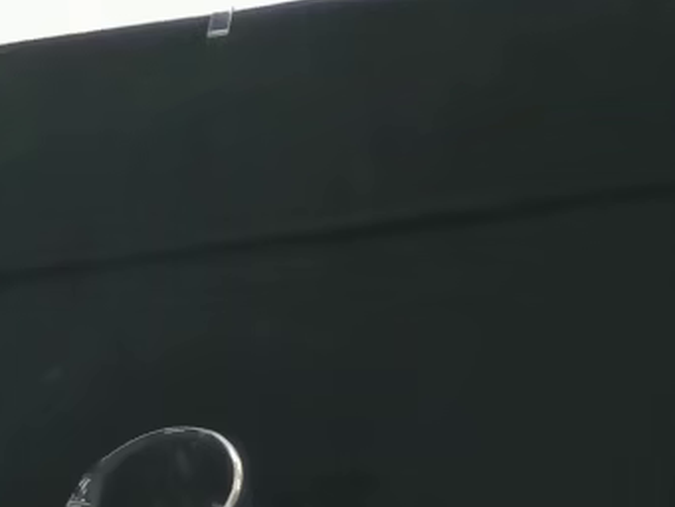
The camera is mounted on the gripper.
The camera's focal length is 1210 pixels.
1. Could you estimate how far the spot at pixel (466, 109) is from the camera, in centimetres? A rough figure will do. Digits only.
84
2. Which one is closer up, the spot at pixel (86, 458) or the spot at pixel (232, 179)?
spot at pixel (86, 458)
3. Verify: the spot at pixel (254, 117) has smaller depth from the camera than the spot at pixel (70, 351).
no
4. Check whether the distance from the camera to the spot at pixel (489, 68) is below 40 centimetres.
no
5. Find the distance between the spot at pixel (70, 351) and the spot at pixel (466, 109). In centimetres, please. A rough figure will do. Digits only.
31
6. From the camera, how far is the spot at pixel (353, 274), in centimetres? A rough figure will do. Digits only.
72
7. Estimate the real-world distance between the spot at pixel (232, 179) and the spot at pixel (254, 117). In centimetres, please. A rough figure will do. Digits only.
8
